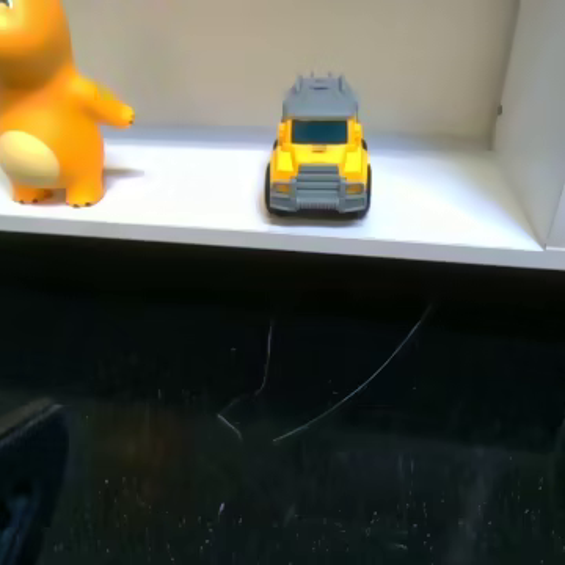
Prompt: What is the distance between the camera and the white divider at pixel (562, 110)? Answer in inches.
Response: 10.7 in

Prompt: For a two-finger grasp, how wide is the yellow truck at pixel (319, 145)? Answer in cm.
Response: 5.2 cm

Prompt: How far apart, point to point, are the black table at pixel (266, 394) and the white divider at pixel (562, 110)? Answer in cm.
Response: 23.2 cm

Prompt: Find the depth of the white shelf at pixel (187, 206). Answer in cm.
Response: 32.9 cm

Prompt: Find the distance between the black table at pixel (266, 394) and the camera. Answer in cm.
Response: 31.4 cm

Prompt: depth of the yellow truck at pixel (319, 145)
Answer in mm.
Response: 286 mm

